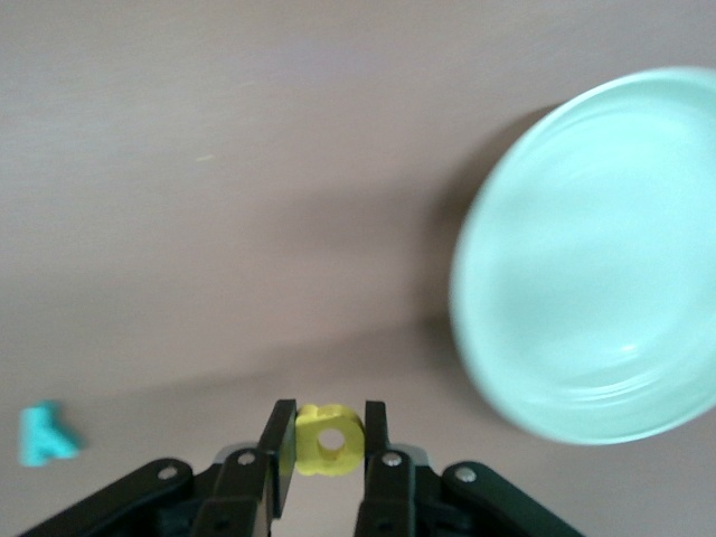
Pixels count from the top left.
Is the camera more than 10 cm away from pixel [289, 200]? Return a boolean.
True
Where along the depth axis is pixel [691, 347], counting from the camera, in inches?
Around 10.2 in.
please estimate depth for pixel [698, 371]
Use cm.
Looks like 25.7 cm.
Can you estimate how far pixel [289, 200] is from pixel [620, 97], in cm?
approx 16.9 cm
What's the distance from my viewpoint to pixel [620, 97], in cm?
That's 20.8 cm.
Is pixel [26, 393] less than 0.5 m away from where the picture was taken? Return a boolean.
True
